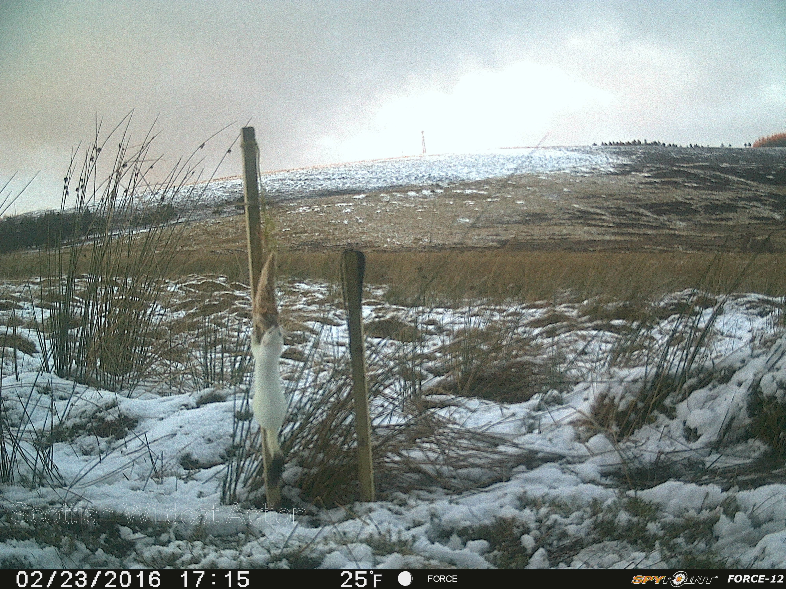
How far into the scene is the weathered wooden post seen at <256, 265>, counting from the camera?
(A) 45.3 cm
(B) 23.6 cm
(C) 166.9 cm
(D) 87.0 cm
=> (C) 166.9 cm
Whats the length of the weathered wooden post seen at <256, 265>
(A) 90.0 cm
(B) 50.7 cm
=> (A) 90.0 cm
